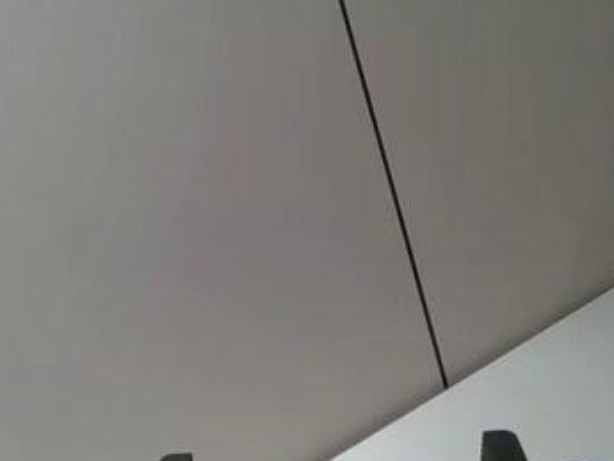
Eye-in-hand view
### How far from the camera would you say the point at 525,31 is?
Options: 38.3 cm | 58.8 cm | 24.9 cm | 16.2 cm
58.8 cm

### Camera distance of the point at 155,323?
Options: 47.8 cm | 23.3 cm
47.8 cm

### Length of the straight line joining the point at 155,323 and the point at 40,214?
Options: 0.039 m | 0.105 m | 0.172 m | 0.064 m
0.105 m

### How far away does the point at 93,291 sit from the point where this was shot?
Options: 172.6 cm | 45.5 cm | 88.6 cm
45.5 cm

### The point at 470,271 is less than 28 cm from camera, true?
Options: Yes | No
No

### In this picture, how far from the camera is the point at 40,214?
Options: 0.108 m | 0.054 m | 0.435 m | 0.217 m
0.435 m

